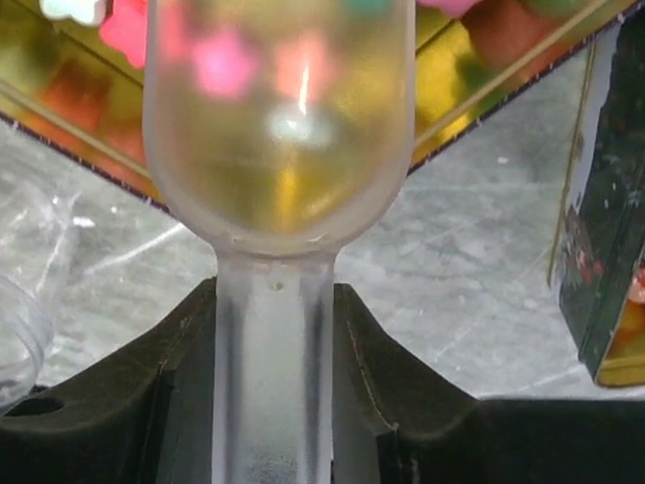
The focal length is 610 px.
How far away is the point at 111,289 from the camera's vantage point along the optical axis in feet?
0.922

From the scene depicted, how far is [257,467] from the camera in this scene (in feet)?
0.427

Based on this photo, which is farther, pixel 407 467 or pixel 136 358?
pixel 136 358

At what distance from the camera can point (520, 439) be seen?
0.108ft

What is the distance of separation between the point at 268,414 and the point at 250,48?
7.5 centimetres

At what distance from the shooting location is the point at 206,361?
0.356 ft

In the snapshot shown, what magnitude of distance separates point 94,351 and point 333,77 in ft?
0.816

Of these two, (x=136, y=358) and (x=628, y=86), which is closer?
(x=136, y=358)

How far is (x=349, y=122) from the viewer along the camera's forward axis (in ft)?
0.389

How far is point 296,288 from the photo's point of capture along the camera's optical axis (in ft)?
0.408

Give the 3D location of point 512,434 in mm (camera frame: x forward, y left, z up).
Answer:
(33, -10, -10)

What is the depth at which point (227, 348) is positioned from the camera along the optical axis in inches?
4.99

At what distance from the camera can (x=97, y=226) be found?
0.251 meters

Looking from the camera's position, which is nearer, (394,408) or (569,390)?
(394,408)

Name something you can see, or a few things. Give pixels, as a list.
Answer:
- clear plastic scoop [276, 94]

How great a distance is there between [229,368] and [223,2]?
0.242 feet

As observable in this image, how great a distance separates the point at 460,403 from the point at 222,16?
83 millimetres

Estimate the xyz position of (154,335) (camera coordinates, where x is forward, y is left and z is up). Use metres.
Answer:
(0.103, 0.029, -0.016)
